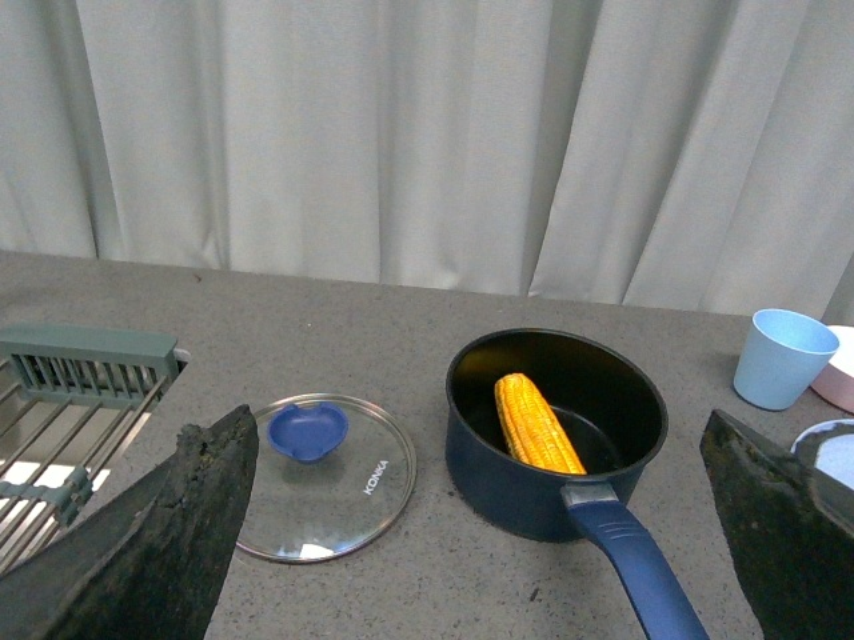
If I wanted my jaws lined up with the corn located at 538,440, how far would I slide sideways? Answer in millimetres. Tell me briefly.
About 74mm to the right.
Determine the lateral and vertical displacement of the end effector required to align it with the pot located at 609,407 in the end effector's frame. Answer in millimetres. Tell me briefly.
Shift 156mm to the right and 236mm down.
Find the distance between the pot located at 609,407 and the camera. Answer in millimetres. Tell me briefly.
Approximately 481mm.
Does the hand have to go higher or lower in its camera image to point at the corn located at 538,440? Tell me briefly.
Down, toward the corn located at 538,440.
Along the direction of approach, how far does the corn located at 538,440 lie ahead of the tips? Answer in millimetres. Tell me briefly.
It's 224mm.
